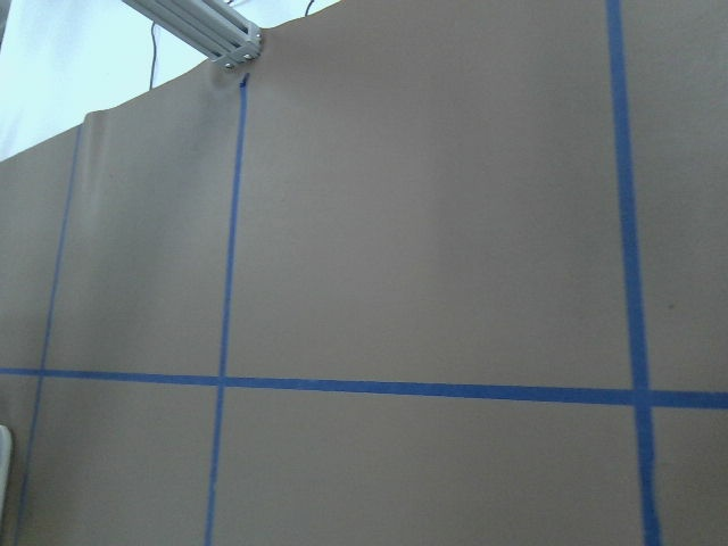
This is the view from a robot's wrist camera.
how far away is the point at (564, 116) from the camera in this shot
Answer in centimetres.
39.3 cm
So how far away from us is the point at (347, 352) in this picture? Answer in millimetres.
464 mm
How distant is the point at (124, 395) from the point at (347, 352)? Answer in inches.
13.4 in
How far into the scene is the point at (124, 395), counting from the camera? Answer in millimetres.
644 mm
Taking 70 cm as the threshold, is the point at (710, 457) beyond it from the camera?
no
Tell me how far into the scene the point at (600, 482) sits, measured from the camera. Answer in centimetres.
33.2 cm
